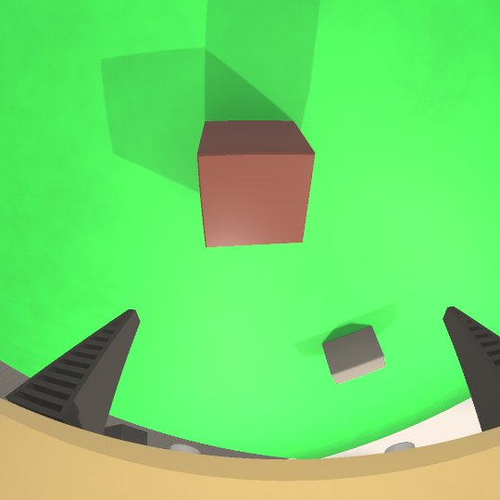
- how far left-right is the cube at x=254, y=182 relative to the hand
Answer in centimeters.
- Left: 1.8cm.
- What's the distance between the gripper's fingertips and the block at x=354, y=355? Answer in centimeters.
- 28.3cm.
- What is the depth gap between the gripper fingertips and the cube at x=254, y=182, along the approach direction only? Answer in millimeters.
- 72mm.
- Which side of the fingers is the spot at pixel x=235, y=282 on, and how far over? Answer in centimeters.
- Left: 5.0cm.
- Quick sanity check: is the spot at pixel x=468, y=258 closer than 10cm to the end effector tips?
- No.
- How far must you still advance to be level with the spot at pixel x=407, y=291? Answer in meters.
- 0.192m.
